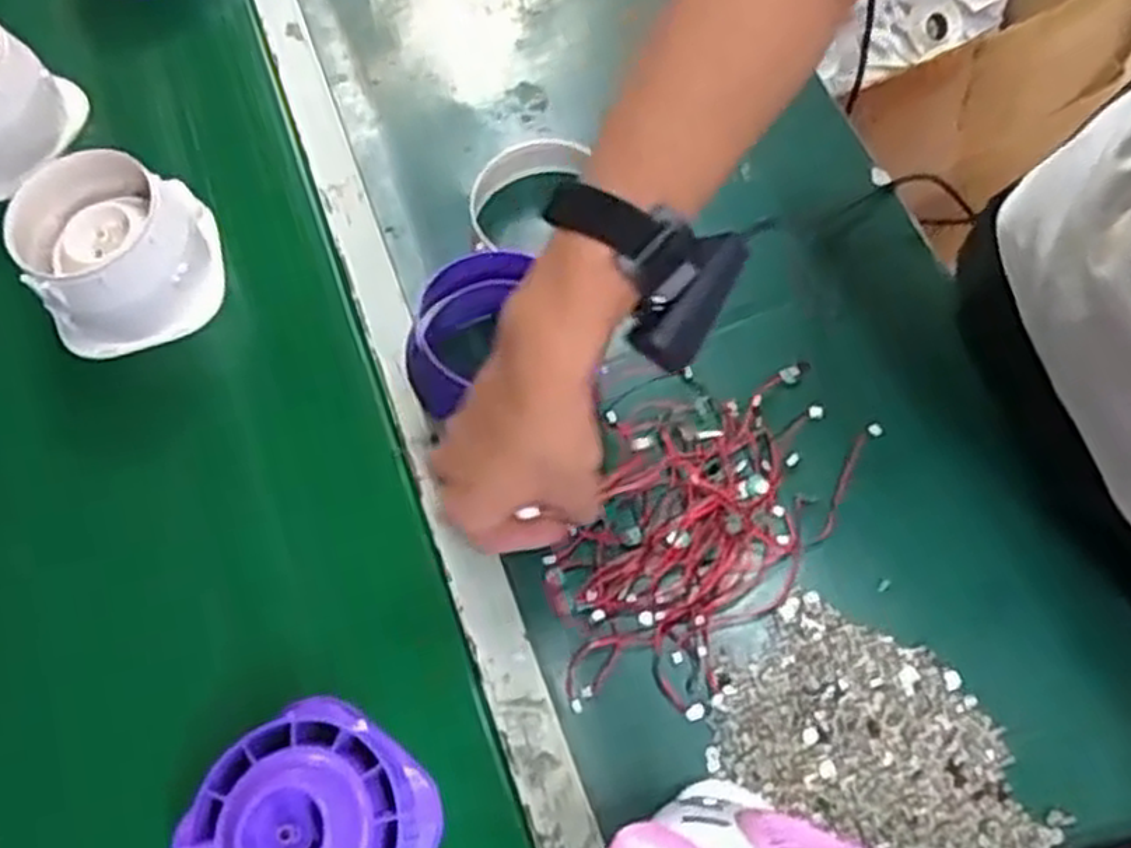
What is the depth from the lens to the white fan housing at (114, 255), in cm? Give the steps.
Opposite edges: (6, 252), (224, 252)
Real span across the line of sight ≈ 17.3 cm
Span in the image = 224 - 6 = 218 px
Focal length ≈ 970 px
Depth = focal length · real span / span in the image = 970 · 17.3 / 218 = 77.0 cm
